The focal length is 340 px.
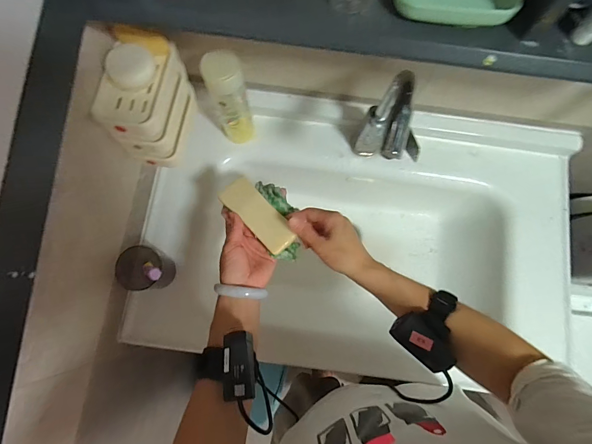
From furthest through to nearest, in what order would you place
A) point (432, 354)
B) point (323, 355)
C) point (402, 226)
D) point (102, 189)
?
point (402, 226) → point (323, 355) → point (102, 189) → point (432, 354)

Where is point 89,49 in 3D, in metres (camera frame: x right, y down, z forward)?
(-0.270, -0.225, 0.448)

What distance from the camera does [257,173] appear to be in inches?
27.46

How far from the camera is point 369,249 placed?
0.835 metres

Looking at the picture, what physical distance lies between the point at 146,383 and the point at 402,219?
0.655 m

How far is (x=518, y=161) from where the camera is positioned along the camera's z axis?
2.283 feet

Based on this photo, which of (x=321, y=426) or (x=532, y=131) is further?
(x=532, y=131)

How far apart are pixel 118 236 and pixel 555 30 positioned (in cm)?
63.8

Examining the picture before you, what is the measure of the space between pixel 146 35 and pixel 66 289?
0.356 metres

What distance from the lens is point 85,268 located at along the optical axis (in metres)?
0.489

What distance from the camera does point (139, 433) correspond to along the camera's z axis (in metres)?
0.672

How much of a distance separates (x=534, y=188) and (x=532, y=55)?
0.420 meters

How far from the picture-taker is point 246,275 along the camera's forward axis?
459 millimetres

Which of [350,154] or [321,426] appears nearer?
[321,426]

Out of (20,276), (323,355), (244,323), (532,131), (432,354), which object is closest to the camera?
(20,276)

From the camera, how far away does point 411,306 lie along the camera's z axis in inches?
16.18

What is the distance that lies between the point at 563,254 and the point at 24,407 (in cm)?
87.2

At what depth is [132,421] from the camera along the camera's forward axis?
65.9 cm

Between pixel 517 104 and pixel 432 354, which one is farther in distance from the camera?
pixel 517 104

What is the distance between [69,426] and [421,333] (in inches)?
19.81

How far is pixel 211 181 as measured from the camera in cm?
68.4

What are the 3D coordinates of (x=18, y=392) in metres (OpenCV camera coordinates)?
(-0.312, 0.192, 0.384)

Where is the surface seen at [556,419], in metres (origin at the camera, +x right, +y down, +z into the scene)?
(0.225, 0.171, 0.295)
